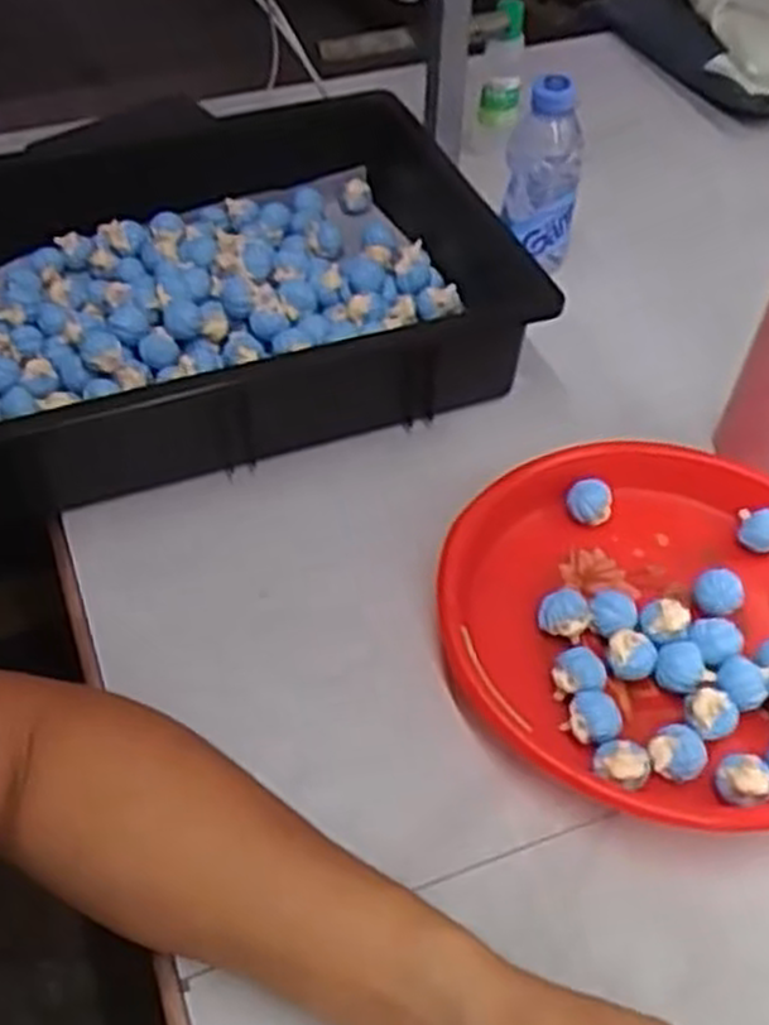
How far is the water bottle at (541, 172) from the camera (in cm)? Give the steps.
Endpoints: (563, 73), (545, 269)
Actual span ~ 15.2 cm
Span in pixels = sqrt((563 - 545)**2 + (269 - 73)**2) = 197 px
Focal length ~ 990 px
Distance from the camera = focal length * actual span / span in pixels = 990 * 15.2 / 197 = 76.4 cm
